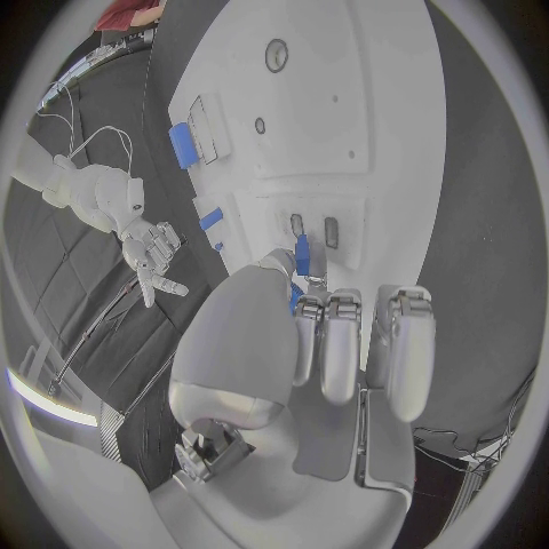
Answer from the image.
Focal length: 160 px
### Give me the depth of the spot at pixel column 188, row 232. (in centimeters) A rough figure will do.
About 58 cm.

### Give me the depth of the spot at pixel column 256, row 128. (in centimeters) A rough figure will do.
About 12 cm.

### Give me the depth of the spot at pixel column 279, row 159. (in centimeters) A rough figure will do.
About 12 cm.

### Give me the depth of the spot at pixel column 405, row 237. (in centimeters) A rough figure will do.
About 9 cm.

### Give me the depth of the spot at pixel column 149, row 177. (in centimeters) A rough figure will do.
About 78 cm.

### Give me the depth of the spot at pixel column 195, row 304. (in centimeters) A rough figure will do.
About 124 cm.

### What's the z-distance of the spot at pixel column 168, row 342 from the camera, in centimeters? A rough figure will do.
About 106 cm.

### What's the 3D distance the spot at pixel column 188, row 232 to the spot at pixel column 195, row 304, in centimeters? A rough figure will do.
About 82 cm.

